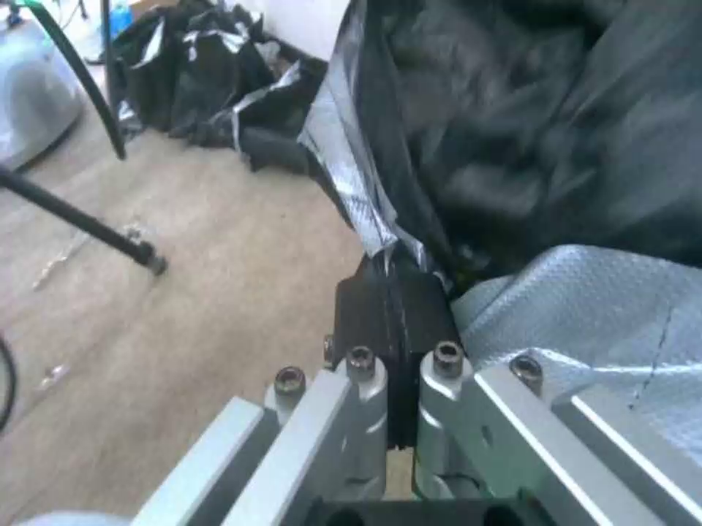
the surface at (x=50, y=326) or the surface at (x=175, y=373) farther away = surface at (x=50, y=326)
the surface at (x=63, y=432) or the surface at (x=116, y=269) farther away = surface at (x=116, y=269)
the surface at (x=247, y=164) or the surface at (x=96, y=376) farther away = surface at (x=247, y=164)
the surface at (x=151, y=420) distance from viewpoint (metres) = 0.561
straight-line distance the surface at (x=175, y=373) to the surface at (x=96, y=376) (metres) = 0.153
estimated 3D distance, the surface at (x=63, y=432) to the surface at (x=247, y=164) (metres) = 0.552
